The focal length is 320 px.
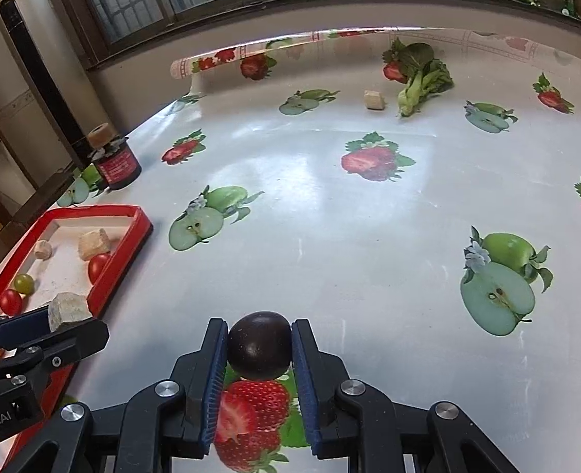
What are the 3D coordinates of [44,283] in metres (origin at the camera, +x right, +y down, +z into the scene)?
(-0.285, 0.053, 0.285)

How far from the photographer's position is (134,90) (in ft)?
5.44

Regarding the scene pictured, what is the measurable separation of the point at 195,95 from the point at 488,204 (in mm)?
556

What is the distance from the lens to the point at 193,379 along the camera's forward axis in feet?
0.27

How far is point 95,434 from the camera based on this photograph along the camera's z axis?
5.7cm

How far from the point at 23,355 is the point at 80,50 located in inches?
88.08

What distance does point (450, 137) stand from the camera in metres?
0.31

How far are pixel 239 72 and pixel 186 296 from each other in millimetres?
480

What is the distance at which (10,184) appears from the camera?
145.2 cm

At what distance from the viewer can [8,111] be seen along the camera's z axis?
1340 millimetres

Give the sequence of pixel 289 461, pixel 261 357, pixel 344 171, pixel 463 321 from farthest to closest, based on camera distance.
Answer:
1. pixel 344 171
2. pixel 463 321
3. pixel 289 461
4. pixel 261 357

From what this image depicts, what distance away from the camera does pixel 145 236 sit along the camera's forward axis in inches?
12.07

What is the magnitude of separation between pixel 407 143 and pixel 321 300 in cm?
20.9

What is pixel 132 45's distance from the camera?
1.51 metres

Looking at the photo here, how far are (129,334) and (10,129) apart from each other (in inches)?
85.65

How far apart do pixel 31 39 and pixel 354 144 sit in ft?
6.35

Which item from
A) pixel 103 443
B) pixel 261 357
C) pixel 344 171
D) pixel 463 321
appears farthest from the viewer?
pixel 344 171

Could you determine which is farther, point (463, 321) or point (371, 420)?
point (463, 321)

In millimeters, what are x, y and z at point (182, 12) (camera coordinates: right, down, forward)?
(-536, -1206, 1305)

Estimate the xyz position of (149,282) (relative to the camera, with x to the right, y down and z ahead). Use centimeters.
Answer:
(-12.4, 4.1, 25.9)

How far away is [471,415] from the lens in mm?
137

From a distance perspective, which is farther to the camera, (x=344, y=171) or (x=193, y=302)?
(x=344, y=171)

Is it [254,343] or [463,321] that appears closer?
[254,343]
